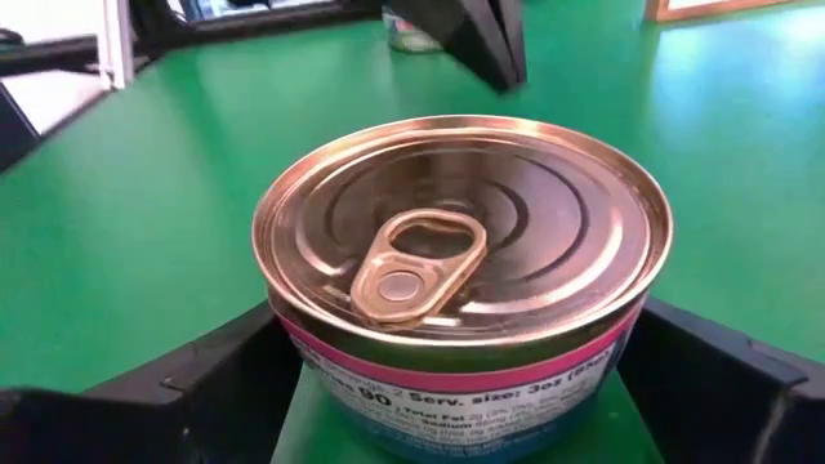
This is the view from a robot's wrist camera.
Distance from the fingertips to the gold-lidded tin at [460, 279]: 3.6 cm.
